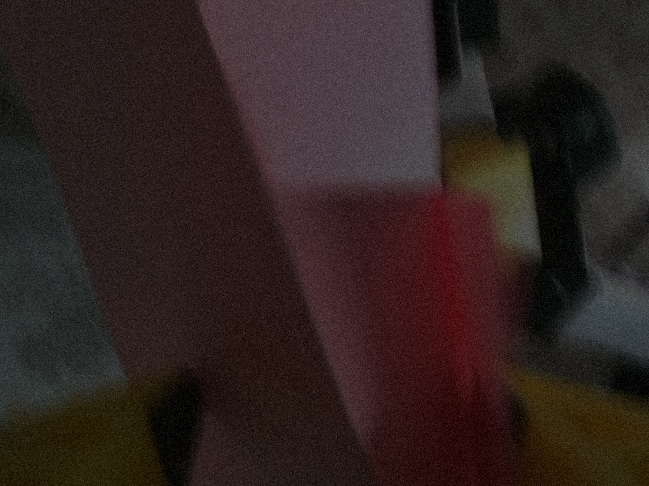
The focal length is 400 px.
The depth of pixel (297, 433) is 77 millimetres.
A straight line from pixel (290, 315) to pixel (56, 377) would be 404 millimetres long.
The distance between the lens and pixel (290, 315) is 67 millimetres.
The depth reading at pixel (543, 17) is 1102 millimetres.
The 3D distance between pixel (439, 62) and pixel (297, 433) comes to 160 millimetres.
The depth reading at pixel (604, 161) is 241 millimetres.
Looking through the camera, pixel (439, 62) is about 171 millimetres away.
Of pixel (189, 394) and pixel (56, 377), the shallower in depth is pixel (189, 394).
